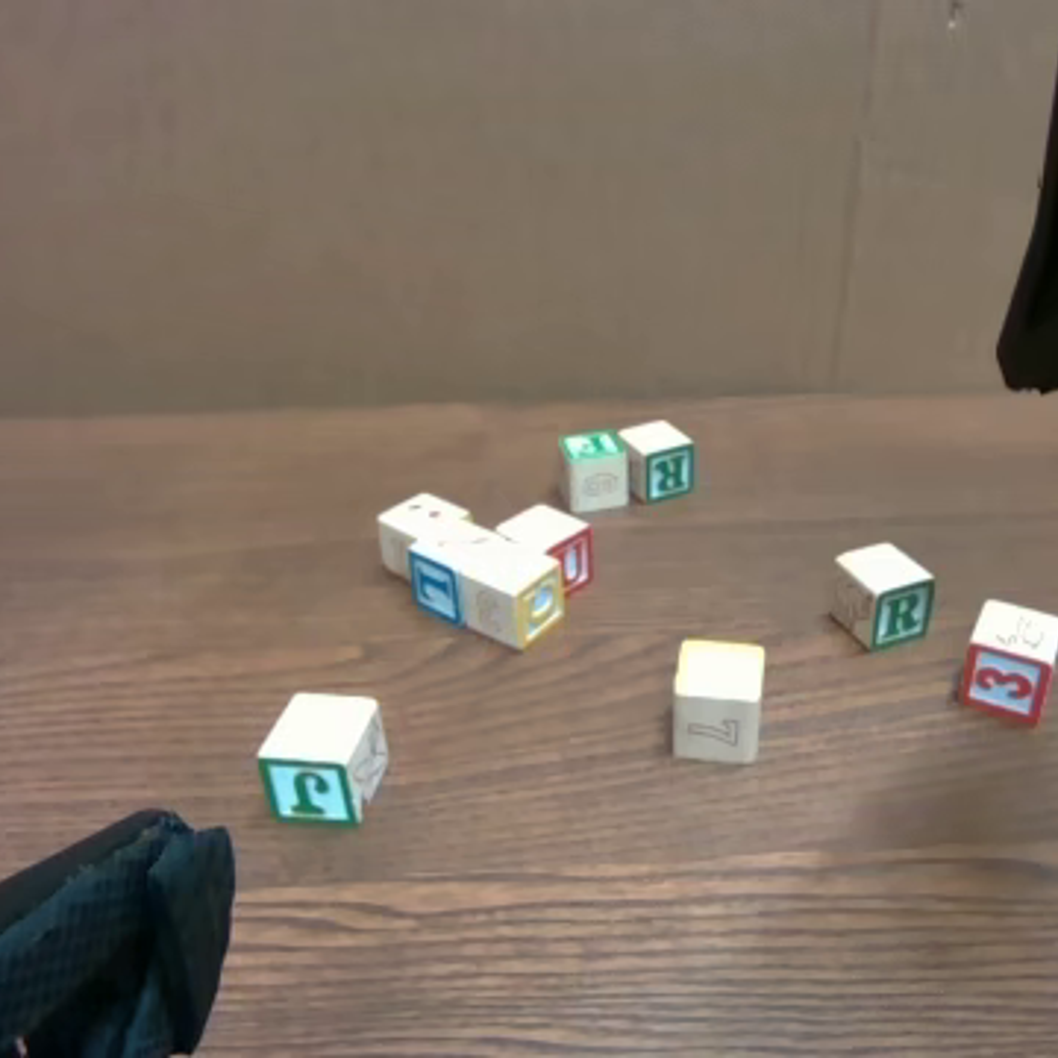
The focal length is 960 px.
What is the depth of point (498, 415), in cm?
60.0
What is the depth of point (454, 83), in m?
0.54
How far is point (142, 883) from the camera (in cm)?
8.1
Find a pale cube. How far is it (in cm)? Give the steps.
Position in the image: (883, 589)
Endpoints: (830, 596), (933, 596)
Span in pixels = 933 - 830 = 103 px
Real span ~ 4.2 cm
Distance from the camera = focal length * real span / span in pixels = 960 * 4.2 / 103 = 39.1 cm
